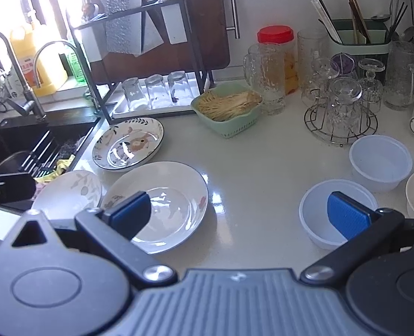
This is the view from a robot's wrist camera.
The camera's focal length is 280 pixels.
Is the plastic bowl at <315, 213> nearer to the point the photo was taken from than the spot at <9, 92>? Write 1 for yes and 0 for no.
1
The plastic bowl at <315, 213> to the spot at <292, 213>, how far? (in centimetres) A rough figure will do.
4 cm
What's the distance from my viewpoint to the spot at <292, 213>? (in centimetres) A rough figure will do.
42 cm
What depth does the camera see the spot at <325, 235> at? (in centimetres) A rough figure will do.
38 cm
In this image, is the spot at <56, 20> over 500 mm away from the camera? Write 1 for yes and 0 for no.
1
